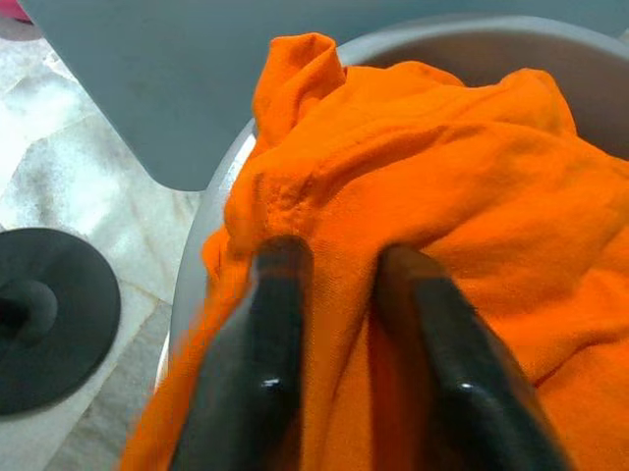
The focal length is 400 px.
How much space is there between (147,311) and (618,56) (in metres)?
0.68

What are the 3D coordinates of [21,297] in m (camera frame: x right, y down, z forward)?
(-0.479, 0.099, 0.630)

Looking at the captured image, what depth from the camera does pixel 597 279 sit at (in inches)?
4.53

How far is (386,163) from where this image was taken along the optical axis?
0.11 meters

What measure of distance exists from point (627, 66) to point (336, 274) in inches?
8.47

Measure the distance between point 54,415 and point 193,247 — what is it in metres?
0.65

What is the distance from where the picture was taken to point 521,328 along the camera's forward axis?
0.10 meters

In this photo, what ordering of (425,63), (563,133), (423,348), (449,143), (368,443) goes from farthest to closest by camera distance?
(425,63) → (563,133) → (449,143) → (368,443) → (423,348)

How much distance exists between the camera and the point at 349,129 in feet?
0.38

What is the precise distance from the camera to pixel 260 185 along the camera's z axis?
10.2 cm

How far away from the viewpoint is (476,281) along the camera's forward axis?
10.6 cm

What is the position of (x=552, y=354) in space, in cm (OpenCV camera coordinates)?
(6.1, 3.1, 10.1)

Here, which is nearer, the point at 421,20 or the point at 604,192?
the point at 604,192

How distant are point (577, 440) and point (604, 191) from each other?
0.08 meters

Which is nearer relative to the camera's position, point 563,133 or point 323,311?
point 323,311

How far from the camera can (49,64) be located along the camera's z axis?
77.9 cm

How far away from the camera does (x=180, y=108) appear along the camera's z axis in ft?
0.70

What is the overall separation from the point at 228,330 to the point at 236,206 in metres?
0.05

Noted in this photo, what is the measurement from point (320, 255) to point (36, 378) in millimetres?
700

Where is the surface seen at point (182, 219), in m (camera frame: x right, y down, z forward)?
(-0.246, -0.031, 0.713)

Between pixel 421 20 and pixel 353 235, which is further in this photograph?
pixel 421 20

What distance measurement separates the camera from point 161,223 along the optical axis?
0.70 m

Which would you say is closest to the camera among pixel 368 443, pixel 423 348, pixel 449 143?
pixel 423 348
